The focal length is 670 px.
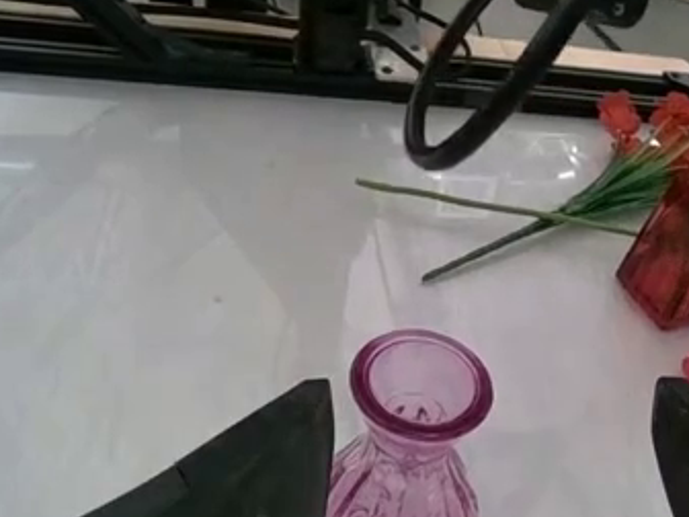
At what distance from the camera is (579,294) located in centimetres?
38.1

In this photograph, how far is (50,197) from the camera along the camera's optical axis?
412 millimetres

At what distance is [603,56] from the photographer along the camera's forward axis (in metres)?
0.671

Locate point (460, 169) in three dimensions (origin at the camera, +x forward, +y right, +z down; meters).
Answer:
(0.480, 0.085, -0.065)

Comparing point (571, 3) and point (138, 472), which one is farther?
point (138, 472)

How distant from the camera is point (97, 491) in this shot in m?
0.264

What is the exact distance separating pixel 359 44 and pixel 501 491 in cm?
38.7

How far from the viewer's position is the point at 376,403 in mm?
162

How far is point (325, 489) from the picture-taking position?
3.83 inches

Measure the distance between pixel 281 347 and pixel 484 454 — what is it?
111 millimetres

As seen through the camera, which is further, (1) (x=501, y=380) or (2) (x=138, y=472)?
(1) (x=501, y=380)

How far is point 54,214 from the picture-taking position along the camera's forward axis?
400mm

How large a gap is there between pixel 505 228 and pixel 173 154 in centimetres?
22.5

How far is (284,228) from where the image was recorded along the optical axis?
407mm

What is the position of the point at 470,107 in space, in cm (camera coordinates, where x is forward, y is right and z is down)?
(56.2, 10.8, -12.8)

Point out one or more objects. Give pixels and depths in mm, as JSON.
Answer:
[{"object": "empty pink vase", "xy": [400, 479], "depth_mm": 180}]

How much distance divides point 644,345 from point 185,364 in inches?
9.54

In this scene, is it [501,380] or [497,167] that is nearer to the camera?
[501,380]
